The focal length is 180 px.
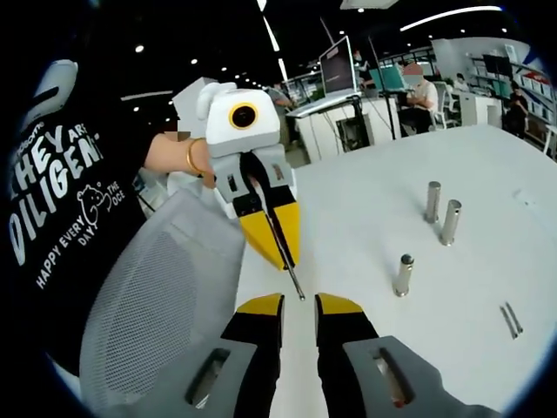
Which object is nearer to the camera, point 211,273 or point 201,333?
point 201,333

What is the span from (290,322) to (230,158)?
0.199 meters

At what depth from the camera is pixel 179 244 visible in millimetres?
272

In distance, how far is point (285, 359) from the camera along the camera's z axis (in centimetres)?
15.6

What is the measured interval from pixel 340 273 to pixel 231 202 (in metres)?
0.169

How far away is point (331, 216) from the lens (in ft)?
1.096

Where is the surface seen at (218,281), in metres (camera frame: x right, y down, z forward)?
(-0.128, 0.124, 0.296)

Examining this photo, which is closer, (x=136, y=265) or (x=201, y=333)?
(x=136, y=265)

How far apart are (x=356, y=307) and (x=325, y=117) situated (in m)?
1.962

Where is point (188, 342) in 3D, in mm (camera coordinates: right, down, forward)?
(-149, 192, 189)

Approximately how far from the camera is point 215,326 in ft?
0.798

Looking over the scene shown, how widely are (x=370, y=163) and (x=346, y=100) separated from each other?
0.276 meters

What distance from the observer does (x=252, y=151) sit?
7.18 inches

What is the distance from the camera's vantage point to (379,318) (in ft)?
0.524

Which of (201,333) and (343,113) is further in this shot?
(343,113)

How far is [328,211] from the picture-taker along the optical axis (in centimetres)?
35.0

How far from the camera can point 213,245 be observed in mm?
332
